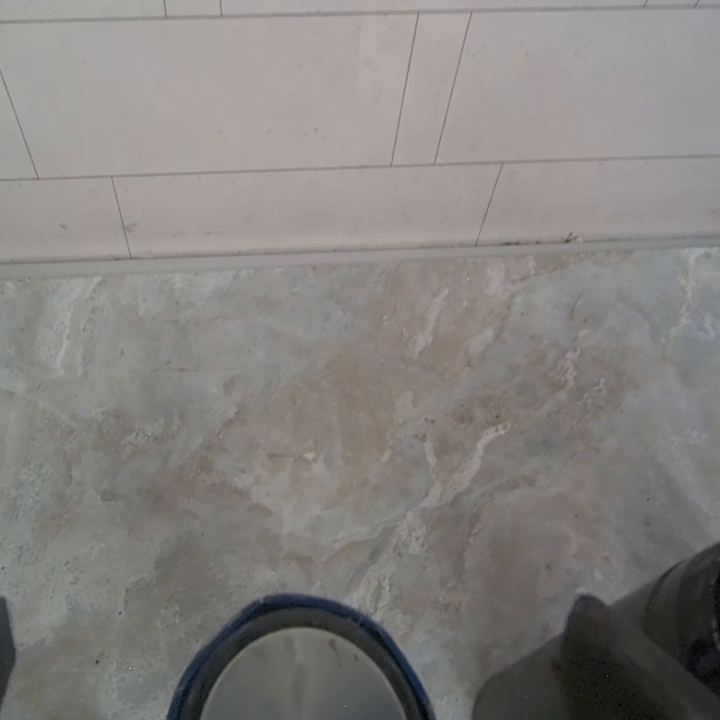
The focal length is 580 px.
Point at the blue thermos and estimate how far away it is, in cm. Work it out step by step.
Location: (300, 705)
Edges: (177, 687), (422, 687)
Size in the image = 422 - 177 = 245 px
Actual size: about 5.8 cm
Distance = focal length * actual size / size in the image = 580 * 5.8 / 245 = 13.7 cm
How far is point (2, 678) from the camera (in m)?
0.090
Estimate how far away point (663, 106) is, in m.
0.454
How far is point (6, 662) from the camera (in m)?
0.092
